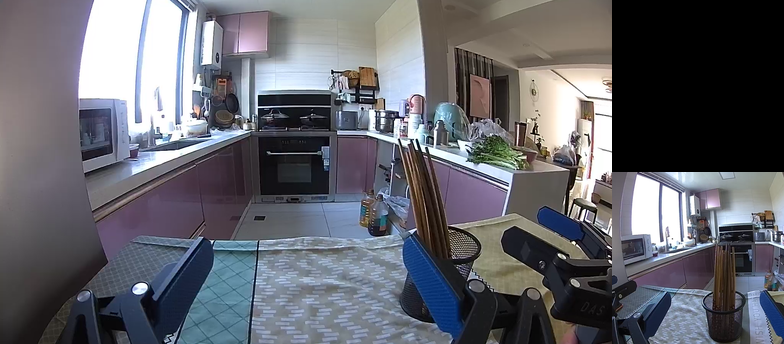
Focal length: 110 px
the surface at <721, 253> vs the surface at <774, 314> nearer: The surface at <774, 314>
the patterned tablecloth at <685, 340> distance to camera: 20 cm
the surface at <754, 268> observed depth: 220 cm
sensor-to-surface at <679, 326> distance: 26 cm
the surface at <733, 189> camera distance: 248 cm
